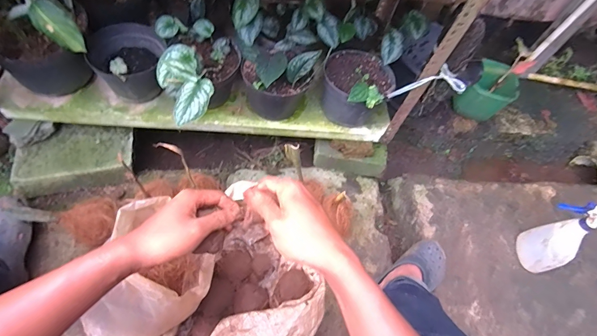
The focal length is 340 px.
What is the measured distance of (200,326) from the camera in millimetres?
741

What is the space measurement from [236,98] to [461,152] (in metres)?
0.870

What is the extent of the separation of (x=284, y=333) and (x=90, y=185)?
599 millimetres

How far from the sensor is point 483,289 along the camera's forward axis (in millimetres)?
925

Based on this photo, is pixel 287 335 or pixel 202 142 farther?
pixel 202 142

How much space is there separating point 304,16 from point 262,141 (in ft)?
1.496

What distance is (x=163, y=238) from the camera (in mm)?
383

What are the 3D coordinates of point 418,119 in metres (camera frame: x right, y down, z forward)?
(0.409, -0.167, 1.170)

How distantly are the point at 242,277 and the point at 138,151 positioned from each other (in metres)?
0.552

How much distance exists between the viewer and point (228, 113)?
2.912ft

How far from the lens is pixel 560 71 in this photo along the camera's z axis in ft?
4.610

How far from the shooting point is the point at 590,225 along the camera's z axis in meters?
0.824

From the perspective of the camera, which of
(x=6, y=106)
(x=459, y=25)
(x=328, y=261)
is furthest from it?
(x=6, y=106)

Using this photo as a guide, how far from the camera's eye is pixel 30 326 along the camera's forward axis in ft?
1.076

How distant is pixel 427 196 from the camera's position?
1042mm

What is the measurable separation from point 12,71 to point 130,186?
0.352 m

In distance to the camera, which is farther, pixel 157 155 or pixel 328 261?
pixel 157 155

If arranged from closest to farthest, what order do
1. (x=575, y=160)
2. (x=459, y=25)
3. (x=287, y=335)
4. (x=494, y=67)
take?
(x=459, y=25) < (x=287, y=335) < (x=494, y=67) < (x=575, y=160)

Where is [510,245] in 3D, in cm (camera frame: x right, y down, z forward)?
(61.2, 22.2, 100.5)

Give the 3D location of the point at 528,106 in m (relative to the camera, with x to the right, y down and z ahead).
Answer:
(0.887, -0.239, 1.321)

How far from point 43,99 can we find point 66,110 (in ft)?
0.199

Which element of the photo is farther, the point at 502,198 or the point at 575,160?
the point at 575,160

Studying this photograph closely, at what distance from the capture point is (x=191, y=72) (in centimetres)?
65.0
